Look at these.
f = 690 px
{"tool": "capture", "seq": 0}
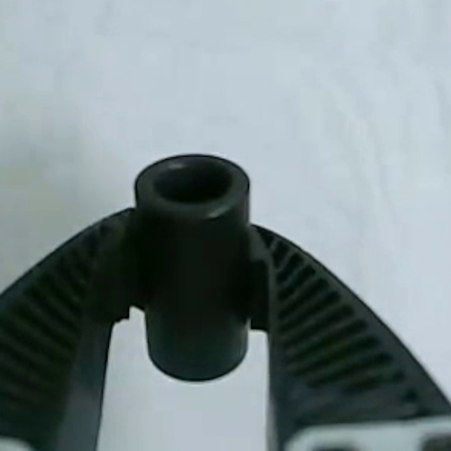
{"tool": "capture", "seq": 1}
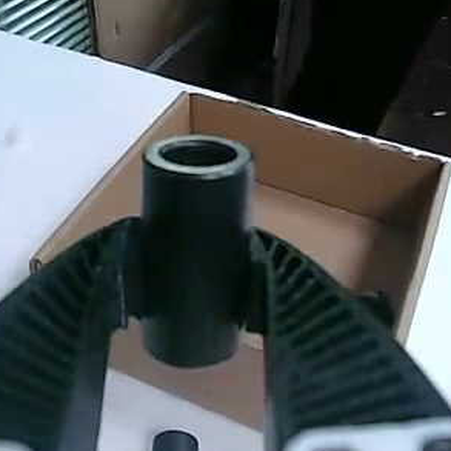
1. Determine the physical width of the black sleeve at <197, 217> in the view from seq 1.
2 centimeters
